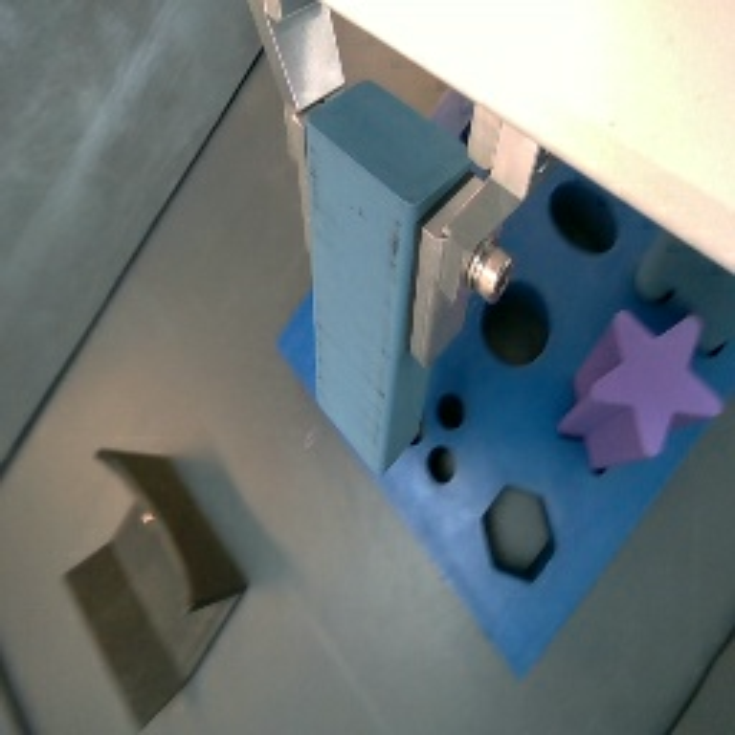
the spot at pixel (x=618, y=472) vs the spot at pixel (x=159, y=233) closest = The spot at pixel (x=618, y=472)
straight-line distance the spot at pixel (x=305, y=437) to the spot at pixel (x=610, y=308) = 23.1 centimeters
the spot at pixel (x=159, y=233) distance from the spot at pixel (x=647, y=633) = 47.4 centimeters
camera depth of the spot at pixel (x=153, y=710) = 34.1 centimeters
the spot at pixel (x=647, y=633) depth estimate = 28.2 centimeters
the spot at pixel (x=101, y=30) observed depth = 39.8 centimeters
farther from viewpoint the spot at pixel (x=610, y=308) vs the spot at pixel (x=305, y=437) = The spot at pixel (x=305, y=437)
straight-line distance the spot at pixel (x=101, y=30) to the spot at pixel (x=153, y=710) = 43.6 centimeters
